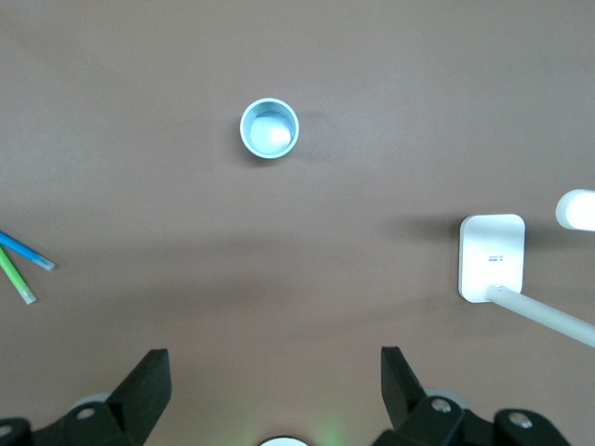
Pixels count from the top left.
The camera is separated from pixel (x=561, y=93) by 0.647 m.
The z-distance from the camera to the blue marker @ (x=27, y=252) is 0.635 m.
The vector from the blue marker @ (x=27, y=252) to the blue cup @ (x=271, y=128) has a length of 0.486 m.
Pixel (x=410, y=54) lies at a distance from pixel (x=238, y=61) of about 0.300 m.
